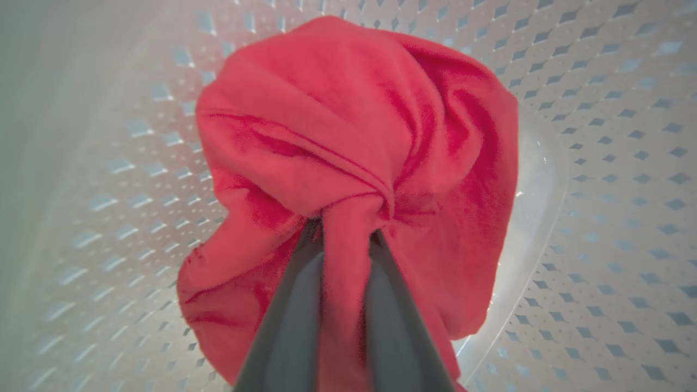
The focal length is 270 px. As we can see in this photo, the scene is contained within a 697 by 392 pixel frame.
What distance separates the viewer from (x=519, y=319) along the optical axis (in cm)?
15.4

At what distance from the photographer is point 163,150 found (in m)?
0.104

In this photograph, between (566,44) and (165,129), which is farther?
(566,44)

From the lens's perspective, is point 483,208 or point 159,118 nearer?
point 159,118

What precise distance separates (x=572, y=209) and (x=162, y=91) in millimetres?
209

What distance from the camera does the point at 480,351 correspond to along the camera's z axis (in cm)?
16.2

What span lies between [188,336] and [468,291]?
0.163 meters

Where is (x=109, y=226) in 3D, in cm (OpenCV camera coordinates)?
(-9.0, 1.5, 9.7)

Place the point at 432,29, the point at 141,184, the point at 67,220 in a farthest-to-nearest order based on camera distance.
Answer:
the point at 432,29 → the point at 141,184 → the point at 67,220

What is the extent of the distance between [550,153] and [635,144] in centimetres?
4.4

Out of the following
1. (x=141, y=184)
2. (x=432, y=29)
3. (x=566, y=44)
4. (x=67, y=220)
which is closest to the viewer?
(x=67, y=220)

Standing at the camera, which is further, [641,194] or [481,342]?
[481,342]

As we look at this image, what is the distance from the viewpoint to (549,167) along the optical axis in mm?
168

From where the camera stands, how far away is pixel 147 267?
124mm

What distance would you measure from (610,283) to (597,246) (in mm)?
20

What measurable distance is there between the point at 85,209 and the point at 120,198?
1.2cm

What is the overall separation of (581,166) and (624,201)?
3.0 centimetres

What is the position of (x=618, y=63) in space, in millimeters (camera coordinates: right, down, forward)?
(123, -56, 115)

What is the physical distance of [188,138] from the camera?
112 millimetres

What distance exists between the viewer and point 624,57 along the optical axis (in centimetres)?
11.1

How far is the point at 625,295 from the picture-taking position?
0.114 metres

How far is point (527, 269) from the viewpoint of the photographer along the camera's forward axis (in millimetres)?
162

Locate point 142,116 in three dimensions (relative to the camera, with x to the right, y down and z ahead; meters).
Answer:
(-0.071, -0.024, 0.090)
